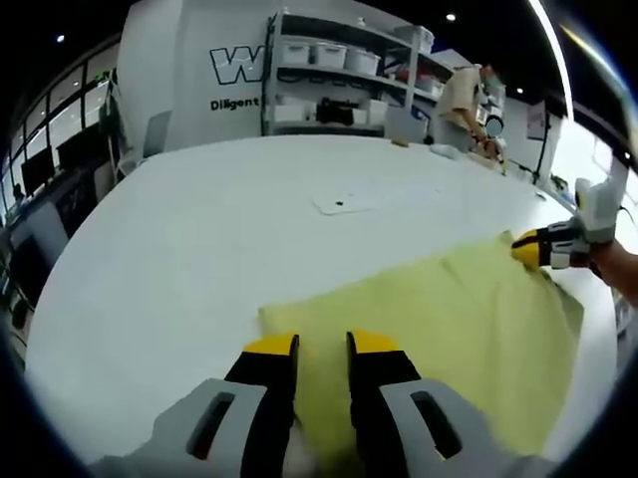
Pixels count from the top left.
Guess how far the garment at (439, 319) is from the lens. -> 136 millimetres.
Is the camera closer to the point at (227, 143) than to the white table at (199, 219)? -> No.
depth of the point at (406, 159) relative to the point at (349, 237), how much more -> 351 millimetres.
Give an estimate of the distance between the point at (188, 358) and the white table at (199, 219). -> 180 millimetres.
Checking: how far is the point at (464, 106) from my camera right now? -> 893 millimetres.
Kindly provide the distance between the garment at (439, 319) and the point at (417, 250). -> 90 millimetres.
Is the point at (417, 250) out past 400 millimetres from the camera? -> No.
